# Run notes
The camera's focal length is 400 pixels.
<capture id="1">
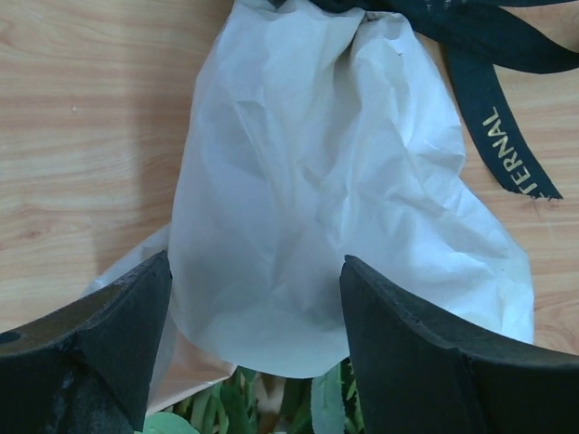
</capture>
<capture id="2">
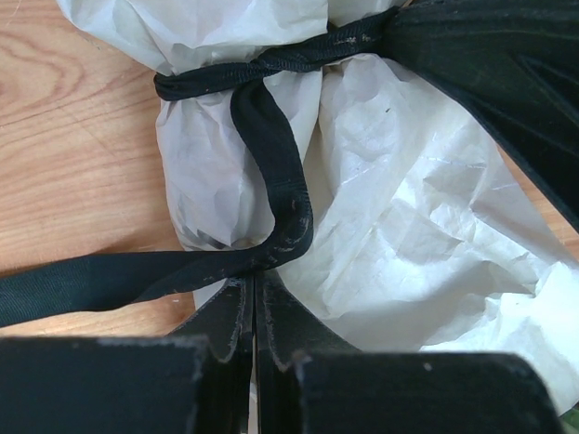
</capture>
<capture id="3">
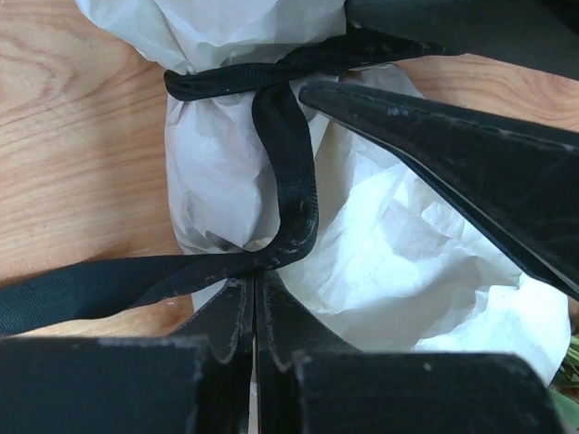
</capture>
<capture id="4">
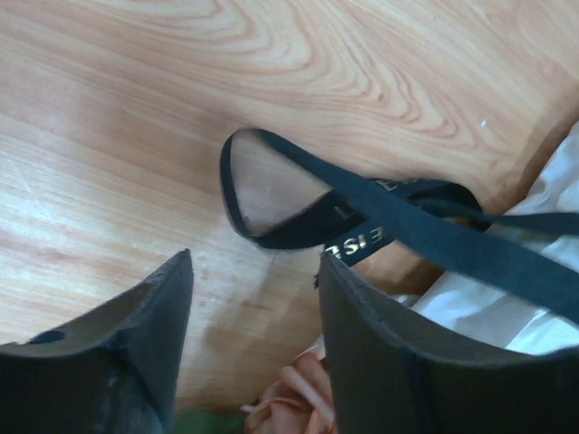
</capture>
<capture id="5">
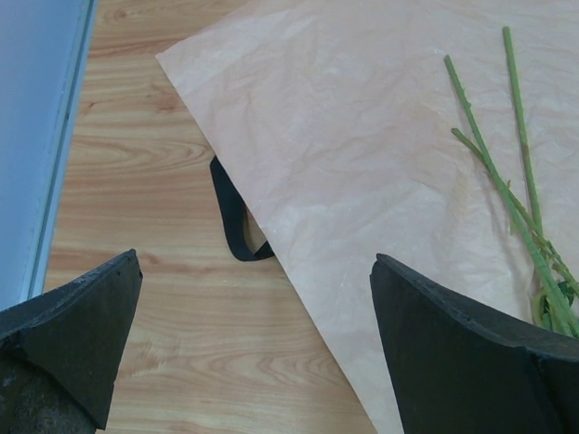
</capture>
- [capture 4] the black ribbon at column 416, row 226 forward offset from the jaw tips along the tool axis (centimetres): 4.1
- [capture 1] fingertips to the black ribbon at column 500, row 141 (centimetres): 15.5
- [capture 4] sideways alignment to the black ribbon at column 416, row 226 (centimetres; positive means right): 8.0
